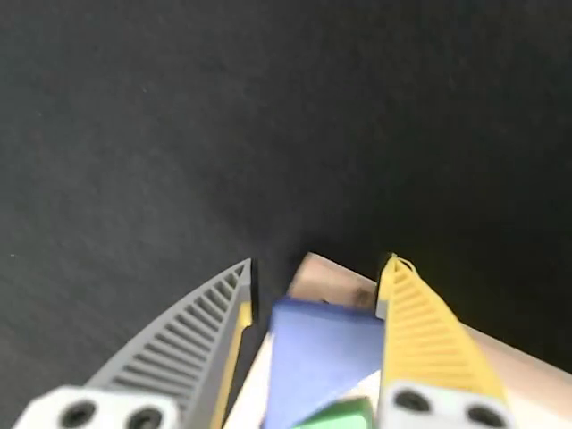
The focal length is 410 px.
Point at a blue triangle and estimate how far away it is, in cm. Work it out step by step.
Position in the image: (326, 346)
Edge pixels: (321, 409), (329, 304)
Apparent size = √((329 - 321)² + (409 - 304)²) = 105 px
True size ≈ 3.2 cm
Depth = focal length × true size / apparent size = 410 × 3.2 / 105 = 12.5 cm
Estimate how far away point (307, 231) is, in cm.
11.7
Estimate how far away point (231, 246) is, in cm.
12.2
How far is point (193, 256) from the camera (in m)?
0.125
